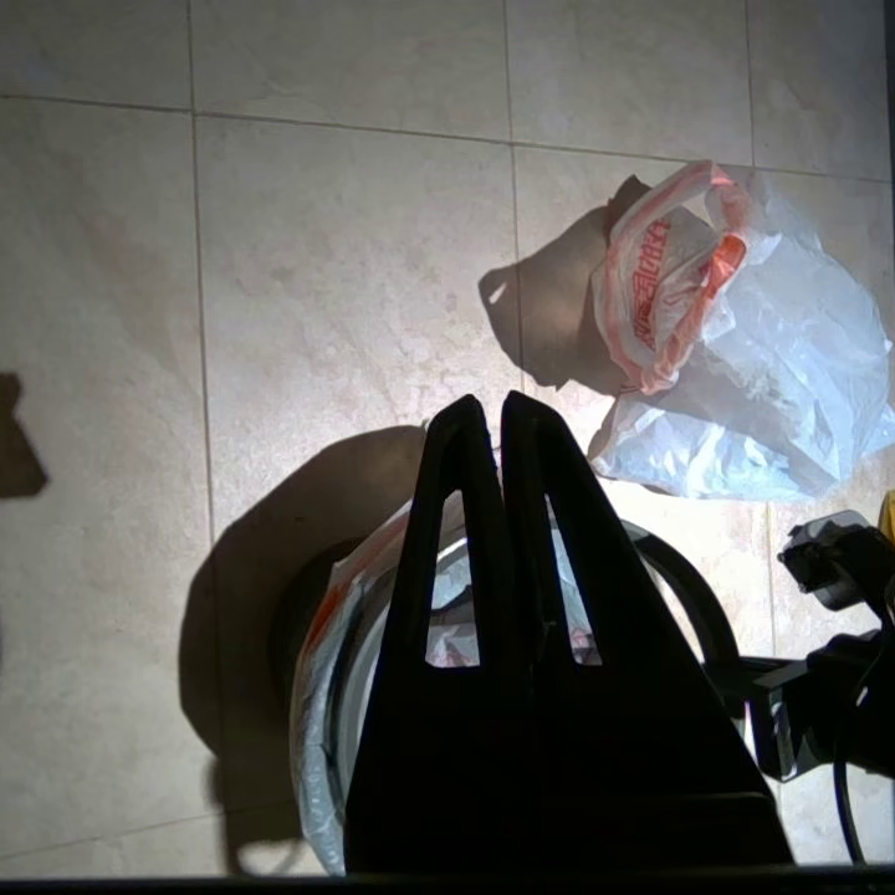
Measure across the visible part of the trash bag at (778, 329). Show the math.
Actual size ≈ 26.3 cm
Edges: (601, 332), (882, 328)
Size in pixels = √((882 − 601)² + (332 − 328)²) = 281 px
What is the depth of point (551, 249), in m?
0.829
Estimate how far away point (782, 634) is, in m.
0.927
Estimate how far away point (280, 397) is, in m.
0.739
